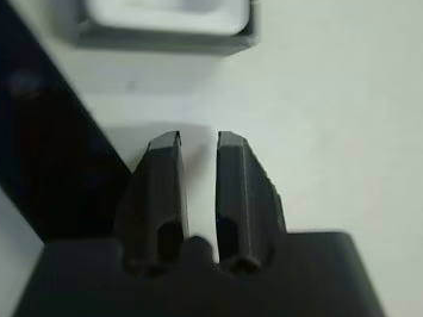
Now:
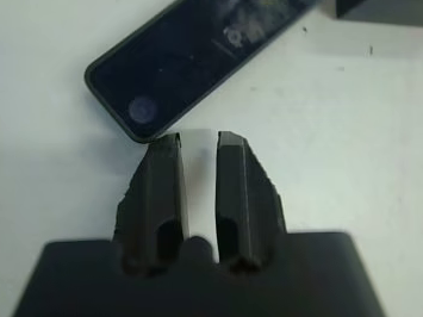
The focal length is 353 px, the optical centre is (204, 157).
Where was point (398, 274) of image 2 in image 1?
out of view
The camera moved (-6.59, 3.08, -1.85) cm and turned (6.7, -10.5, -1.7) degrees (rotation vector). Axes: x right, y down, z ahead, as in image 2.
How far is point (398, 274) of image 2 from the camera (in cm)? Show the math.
Same point in image 1: out of view, so can't triangulate
Depth by eye ≈ 13.7 cm
